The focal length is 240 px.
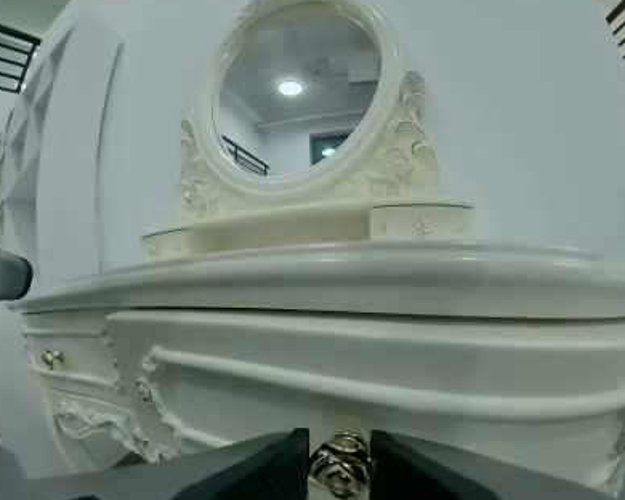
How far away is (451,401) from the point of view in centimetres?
8.0

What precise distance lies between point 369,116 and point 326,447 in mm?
577

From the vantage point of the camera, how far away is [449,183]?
1.540 feet

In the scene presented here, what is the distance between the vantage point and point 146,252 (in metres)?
0.530

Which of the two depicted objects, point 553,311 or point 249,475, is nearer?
point 249,475

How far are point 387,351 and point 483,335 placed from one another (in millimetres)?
44

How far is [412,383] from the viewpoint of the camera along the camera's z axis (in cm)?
8.8

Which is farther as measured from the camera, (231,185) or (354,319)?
(231,185)

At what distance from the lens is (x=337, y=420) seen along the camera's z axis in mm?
93

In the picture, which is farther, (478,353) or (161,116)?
(161,116)

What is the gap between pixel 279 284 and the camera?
0.404 ft

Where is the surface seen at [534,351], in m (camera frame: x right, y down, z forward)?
(0.094, 0.038, 0.071)

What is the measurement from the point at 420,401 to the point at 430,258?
62mm

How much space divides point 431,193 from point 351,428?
0.481 meters

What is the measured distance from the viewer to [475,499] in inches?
1.26

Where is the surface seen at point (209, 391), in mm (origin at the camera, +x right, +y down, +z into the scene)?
(-62, 78, 119)

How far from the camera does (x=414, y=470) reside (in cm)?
5.3

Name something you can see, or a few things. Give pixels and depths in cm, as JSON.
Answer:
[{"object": "small gold knob", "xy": [342, 462], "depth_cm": 7.6}]
